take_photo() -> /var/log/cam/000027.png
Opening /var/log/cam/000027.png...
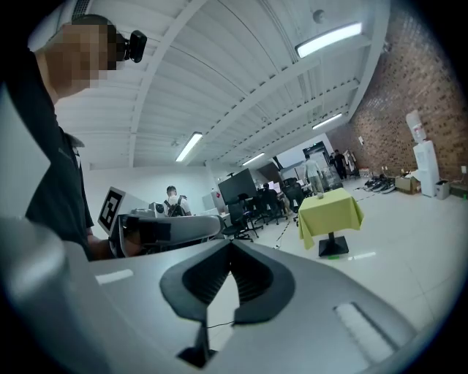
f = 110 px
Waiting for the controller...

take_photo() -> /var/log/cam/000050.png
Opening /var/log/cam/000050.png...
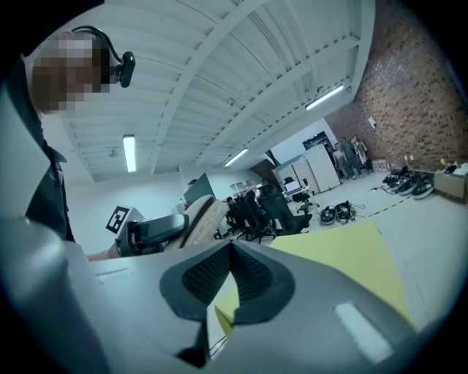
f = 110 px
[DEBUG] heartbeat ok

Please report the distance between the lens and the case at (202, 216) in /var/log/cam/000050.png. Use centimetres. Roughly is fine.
17
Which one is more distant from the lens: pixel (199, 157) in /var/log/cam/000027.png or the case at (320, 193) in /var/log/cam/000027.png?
pixel (199, 157) in /var/log/cam/000027.png
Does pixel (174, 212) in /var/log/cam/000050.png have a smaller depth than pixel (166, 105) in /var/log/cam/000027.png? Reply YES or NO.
NO
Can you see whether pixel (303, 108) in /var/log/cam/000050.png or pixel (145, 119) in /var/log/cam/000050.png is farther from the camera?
pixel (303, 108) in /var/log/cam/000050.png
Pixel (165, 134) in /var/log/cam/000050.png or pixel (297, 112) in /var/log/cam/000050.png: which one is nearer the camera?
pixel (165, 134) in /var/log/cam/000050.png
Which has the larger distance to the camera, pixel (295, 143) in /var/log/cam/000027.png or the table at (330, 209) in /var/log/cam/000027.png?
pixel (295, 143) in /var/log/cam/000027.png
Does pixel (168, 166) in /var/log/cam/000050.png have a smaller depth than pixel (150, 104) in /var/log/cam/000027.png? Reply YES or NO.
NO
